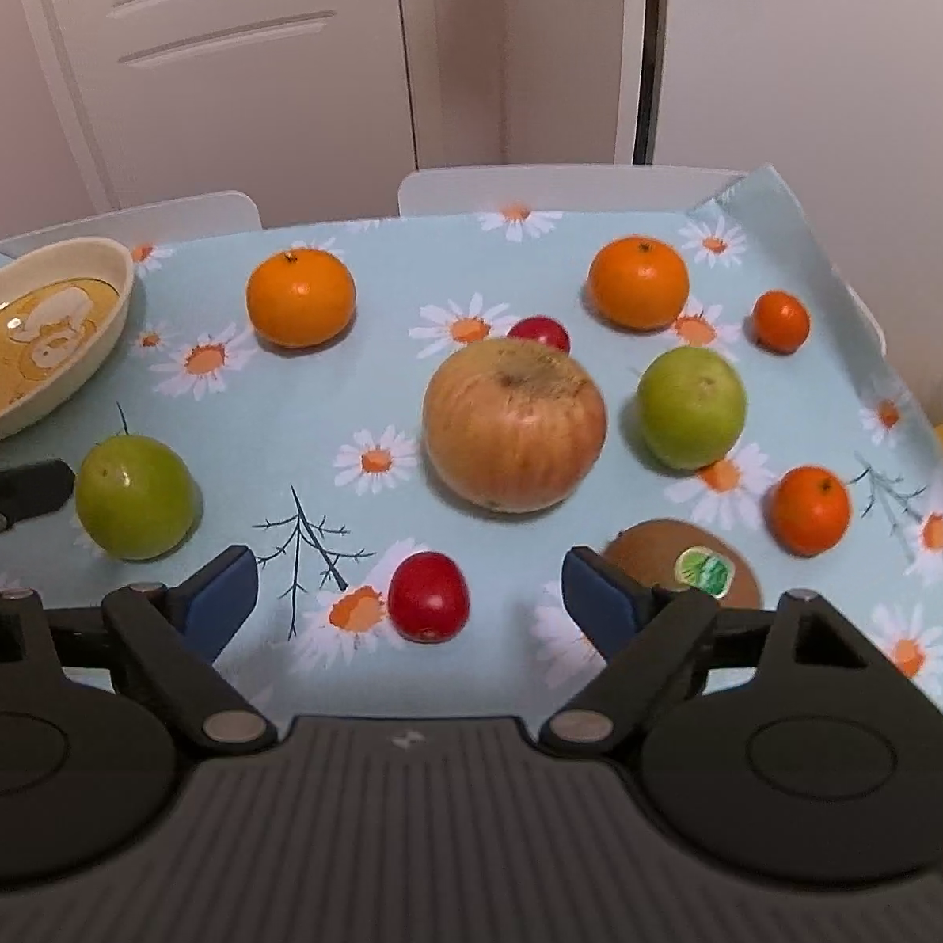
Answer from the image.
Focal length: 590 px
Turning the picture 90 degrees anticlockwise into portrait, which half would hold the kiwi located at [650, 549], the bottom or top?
top

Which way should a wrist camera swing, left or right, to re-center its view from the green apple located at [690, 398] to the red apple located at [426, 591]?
left

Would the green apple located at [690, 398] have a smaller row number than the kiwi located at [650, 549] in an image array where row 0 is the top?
yes

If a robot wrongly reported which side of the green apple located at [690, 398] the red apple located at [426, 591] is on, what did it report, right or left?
right

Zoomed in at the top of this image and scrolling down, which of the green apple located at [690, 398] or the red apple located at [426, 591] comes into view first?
the green apple

